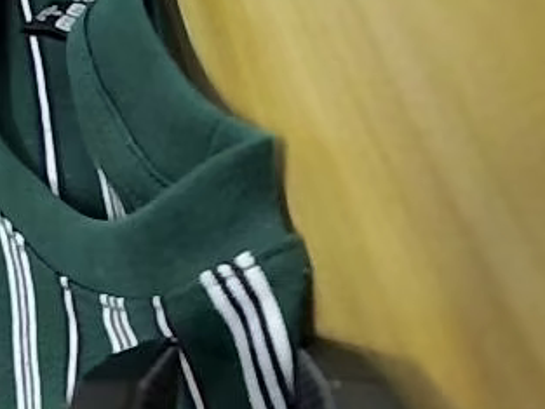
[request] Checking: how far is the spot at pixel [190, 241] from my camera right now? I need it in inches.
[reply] Looks like 3.7 inches.
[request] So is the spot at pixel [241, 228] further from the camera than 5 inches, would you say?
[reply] No
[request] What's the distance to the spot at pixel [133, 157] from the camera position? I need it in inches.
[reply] Close to 4.6 inches.
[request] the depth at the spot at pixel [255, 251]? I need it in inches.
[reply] Around 3.6 inches.
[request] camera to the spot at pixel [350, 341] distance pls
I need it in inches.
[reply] Estimated at 3.4 inches.
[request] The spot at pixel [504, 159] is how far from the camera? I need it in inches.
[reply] Looks like 2.9 inches.
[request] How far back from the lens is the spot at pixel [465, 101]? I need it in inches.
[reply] It's roughly 3.1 inches from the lens.
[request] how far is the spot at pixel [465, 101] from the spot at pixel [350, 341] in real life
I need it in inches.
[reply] roughly 1.6 inches
